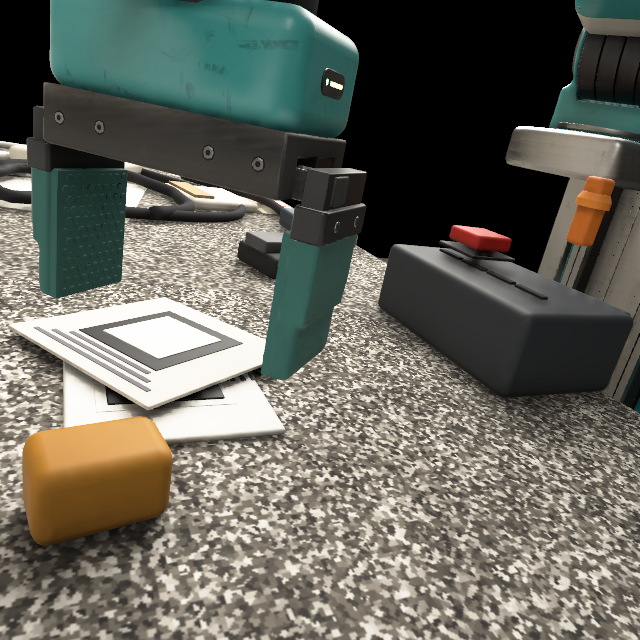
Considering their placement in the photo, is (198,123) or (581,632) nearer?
(198,123)

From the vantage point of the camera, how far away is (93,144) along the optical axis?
7.11 inches

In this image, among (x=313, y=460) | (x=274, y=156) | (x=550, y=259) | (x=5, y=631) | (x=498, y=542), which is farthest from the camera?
(x=550, y=259)

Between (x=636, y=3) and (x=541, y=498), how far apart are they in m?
0.470

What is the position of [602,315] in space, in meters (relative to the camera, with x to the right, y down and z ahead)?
(0.251, -0.004, 0.470)

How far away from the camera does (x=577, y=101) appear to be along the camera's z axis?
66.8 centimetres

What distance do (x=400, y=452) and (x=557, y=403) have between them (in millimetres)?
198

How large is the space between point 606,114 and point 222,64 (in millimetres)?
649

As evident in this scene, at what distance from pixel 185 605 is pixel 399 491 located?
5.53 inches

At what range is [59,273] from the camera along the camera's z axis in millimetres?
214

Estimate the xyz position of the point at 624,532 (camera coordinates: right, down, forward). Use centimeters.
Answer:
(18.1, 12.6, 31.5)

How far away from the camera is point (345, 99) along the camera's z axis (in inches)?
7.27

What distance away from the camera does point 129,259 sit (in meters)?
0.629

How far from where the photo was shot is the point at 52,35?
0.175 m

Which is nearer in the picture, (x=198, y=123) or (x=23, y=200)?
(x=198, y=123)

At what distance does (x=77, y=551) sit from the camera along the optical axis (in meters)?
0.231

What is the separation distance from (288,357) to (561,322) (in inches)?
13.30

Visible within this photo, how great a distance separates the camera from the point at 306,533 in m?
0.266

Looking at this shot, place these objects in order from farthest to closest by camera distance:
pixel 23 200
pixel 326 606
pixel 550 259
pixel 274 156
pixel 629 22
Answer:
pixel 550 259 > pixel 23 200 > pixel 629 22 > pixel 326 606 > pixel 274 156

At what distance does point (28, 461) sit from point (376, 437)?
0.214 meters

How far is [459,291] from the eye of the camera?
499mm

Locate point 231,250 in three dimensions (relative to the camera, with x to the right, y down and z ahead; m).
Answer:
(-0.126, -0.099, 0.755)

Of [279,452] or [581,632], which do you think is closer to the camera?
[581,632]
